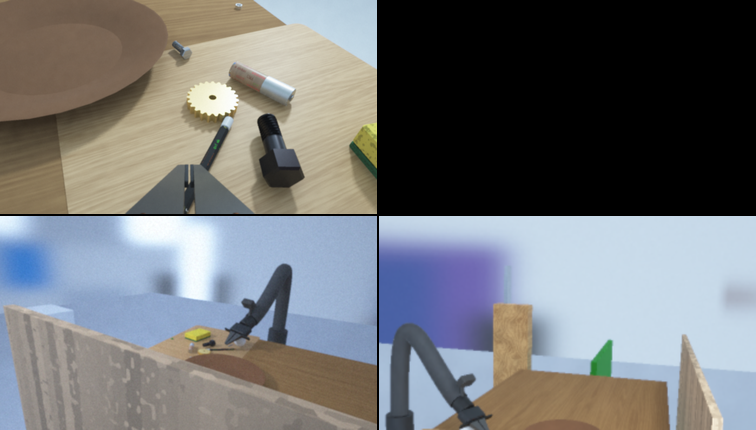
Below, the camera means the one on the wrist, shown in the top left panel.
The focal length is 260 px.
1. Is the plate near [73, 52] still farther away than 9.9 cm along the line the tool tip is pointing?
yes
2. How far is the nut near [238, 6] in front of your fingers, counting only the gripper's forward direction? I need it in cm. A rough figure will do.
28 cm
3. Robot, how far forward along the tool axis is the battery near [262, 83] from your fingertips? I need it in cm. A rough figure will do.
10 cm
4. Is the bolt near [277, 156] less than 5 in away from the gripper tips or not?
yes
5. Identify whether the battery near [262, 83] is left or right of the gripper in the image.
right
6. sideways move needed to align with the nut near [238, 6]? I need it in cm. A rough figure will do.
8 cm to the right
